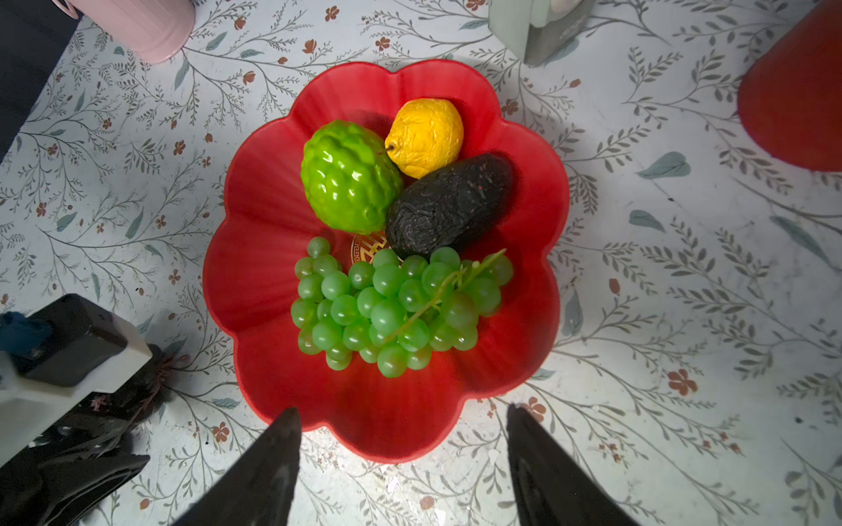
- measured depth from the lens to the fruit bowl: 24.1 cm
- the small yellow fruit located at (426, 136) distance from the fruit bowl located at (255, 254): 16.1 cm
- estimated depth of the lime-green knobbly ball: 18.8 cm
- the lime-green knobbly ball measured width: 6.0 cm
